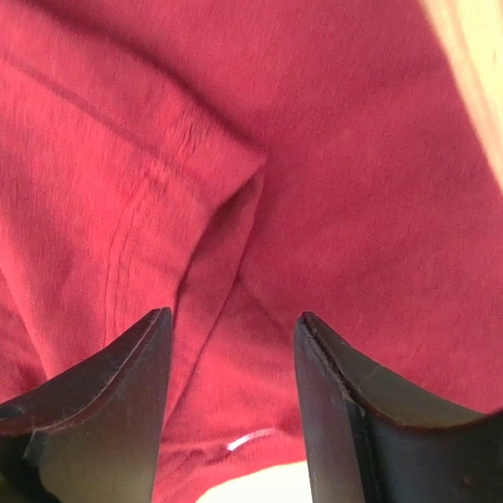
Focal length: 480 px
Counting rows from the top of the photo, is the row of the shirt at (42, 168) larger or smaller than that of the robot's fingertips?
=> The row number is smaller for the shirt at (42, 168).
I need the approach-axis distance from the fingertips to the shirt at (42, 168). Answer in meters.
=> Approximately 0.04 m.
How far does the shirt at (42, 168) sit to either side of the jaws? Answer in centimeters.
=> Just about 6 cm to the left.
